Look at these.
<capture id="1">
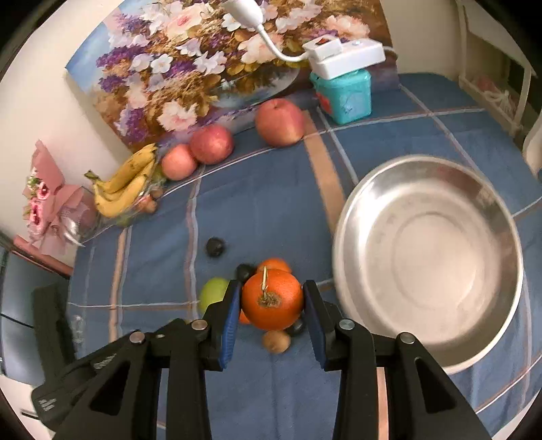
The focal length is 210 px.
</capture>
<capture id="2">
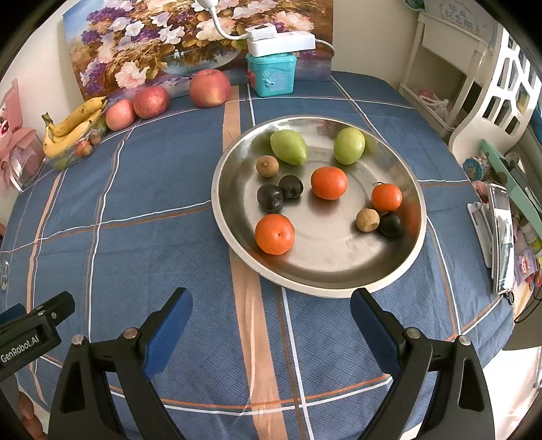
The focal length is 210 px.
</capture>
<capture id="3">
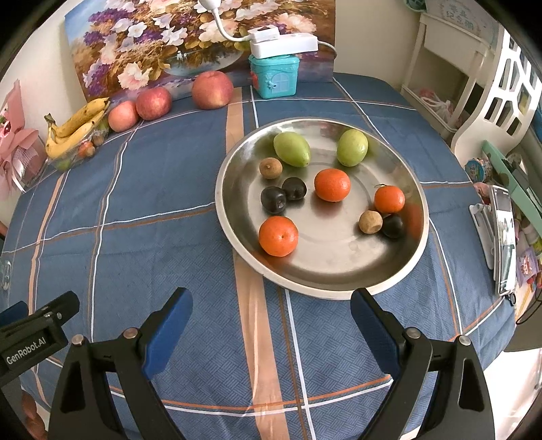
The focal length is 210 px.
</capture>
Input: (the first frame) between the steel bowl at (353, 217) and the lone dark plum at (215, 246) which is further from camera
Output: the lone dark plum
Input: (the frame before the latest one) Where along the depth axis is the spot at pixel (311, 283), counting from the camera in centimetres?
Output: 16.0 centimeters
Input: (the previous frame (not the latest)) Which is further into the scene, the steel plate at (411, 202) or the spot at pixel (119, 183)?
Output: the spot at pixel (119, 183)
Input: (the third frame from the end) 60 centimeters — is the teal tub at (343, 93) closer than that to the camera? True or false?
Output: true
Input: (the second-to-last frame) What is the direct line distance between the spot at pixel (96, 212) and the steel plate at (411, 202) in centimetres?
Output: 41.0 centimeters
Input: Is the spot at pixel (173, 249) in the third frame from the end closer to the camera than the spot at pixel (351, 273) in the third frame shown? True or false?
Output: false
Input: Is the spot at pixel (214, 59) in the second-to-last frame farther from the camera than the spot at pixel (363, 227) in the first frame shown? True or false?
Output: true
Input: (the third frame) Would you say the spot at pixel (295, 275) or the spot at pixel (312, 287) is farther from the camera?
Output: the spot at pixel (295, 275)
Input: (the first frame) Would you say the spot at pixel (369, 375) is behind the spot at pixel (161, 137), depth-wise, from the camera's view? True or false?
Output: false
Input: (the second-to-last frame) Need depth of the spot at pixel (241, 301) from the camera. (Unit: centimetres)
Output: 17.5 centimeters
